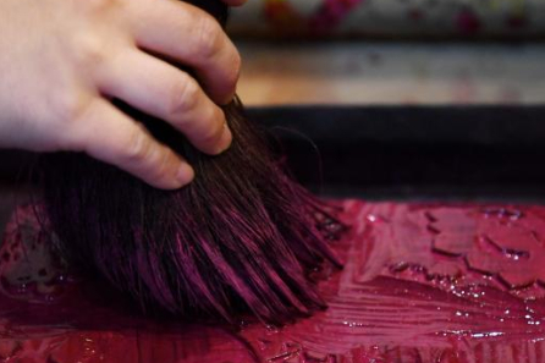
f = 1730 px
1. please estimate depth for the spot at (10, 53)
59.1 cm
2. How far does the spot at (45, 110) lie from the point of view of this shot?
59.3 cm
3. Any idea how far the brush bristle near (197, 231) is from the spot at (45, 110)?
9.3 cm
